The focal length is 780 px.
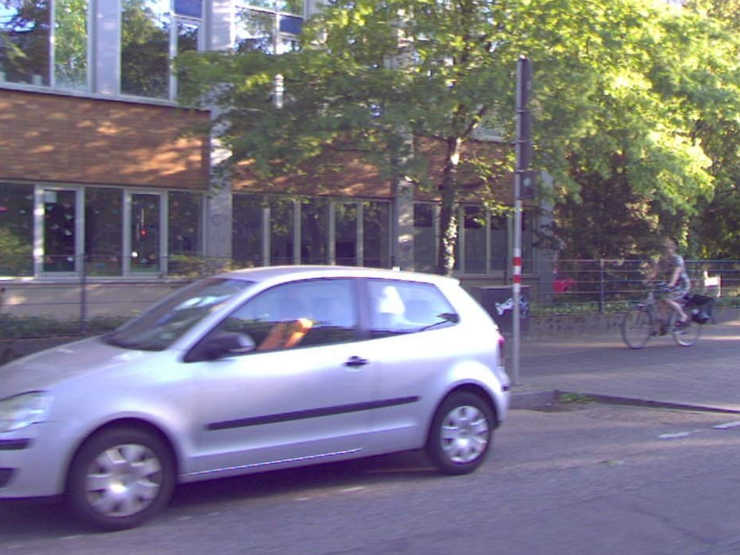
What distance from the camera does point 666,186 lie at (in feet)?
45.6

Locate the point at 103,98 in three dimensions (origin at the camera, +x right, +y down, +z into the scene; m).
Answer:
(-5.03, -3.24, 14.27)

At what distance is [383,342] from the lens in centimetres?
534

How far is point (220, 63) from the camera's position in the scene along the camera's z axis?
35.8ft

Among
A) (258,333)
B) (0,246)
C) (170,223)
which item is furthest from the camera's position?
(170,223)

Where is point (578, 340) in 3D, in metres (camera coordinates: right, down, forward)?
(3.47, 1.01, 13.20)

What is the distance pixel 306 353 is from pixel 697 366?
7323mm

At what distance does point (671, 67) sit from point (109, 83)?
9.85 m

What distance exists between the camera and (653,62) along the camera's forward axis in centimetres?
1073

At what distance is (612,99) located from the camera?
526 inches

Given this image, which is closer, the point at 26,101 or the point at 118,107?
the point at 26,101

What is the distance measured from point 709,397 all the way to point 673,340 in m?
5.08

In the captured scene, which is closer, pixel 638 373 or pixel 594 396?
pixel 594 396

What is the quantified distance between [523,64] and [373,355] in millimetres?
5024

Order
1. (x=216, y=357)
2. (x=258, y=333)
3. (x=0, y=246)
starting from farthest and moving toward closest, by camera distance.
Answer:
1. (x=0, y=246)
2. (x=258, y=333)
3. (x=216, y=357)

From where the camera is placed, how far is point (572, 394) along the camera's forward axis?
8953mm

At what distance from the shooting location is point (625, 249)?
722 inches

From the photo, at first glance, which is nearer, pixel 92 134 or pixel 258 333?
pixel 258 333

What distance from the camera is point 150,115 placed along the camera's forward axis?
14.8 meters

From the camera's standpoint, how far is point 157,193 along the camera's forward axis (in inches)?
594

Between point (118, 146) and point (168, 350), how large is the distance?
35.7 ft

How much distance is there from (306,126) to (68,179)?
620 cm

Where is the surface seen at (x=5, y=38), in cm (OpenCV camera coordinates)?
(-516, -325, 1064)
